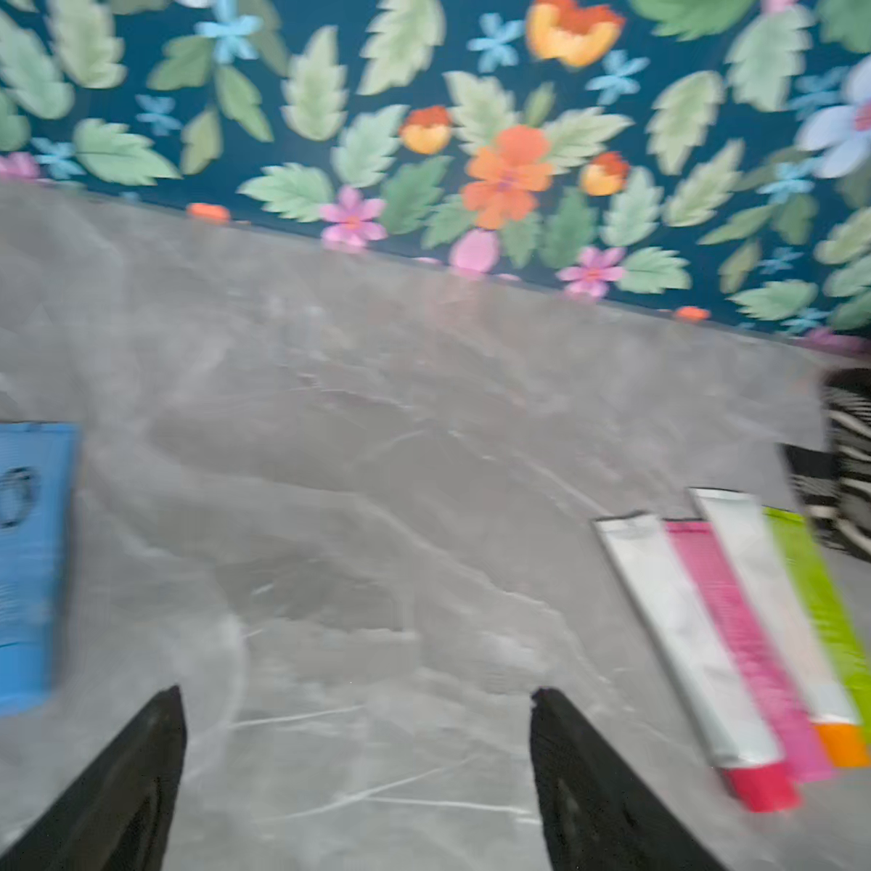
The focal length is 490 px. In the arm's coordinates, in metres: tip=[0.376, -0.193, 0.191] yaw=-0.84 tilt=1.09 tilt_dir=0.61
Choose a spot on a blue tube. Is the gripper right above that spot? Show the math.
Blue tube: pixel (29, 451)
Where the gripper would land: (291, 765)
Offset right in the picture ≈ -0.160 m
Offset up in the picture ≈ 0.138 m
Picture right, in the arm's axes = (cos(yaw), sin(yaw)) = (cos(-0.84), sin(-0.84)) = (0.667, -0.745)
Picture up, in the arm's axes = (-sin(yaw), cos(yaw)) = (0.745, 0.667)
Move = offset right · picture right + offset up · picture up = -0.160 · (0.667, -0.745) + 0.138 · (0.745, 0.667) = (-0.004, 0.211) m
New position = tip + move = (0.376, -0.193) + (-0.004, 0.211) = (0.372, 0.018) m
Distance to move = √((-0.004)² + 0.211²) = 0.211 m
Lined up (within 0.02 m)? 0.211 ≥ 0.02, so no
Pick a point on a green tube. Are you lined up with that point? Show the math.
Green tube: pixel (808, 573)
Where the gripper would land: (291, 765)
Offset right in the picture ≈ 0.354 m
Offset up in the picture ≈ 0.109 m
Picture right, in the arm's axes = (cos(yaw), sin(yaw)) = (cos(-0.84), sin(-0.84)) = (0.667, -0.745)
Picture up, in the arm's axes = (-sin(yaw), cos(yaw)) = (0.745, 0.667)
Move = offset right · picture right + offset up · picture up = 0.354 · (0.667, -0.745) + 0.109 · (0.745, 0.667) = (0.317, -0.191) m
New position = tip + move = (0.376, -0.193) + (0.317, -0.191) = (0.693, -0.384) m
Distance to move = √(0.317² + (-0.191)²) = 0.370 m
Lined up (within 0.02 m)? 0.370 ≥ 0.02, so no
